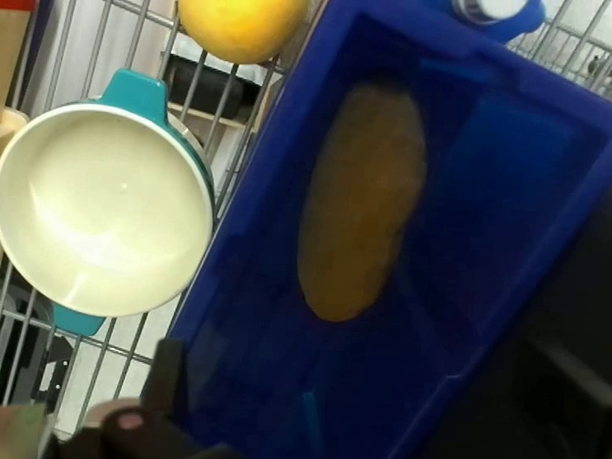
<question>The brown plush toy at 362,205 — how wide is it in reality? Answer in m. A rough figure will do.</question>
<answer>Approximately 0.06 m</answer>
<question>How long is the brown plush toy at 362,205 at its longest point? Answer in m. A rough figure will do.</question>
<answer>Approximately 0.13 m</answer>
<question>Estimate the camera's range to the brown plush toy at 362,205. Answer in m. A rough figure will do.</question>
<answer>Approximately 0.33 m</answer>
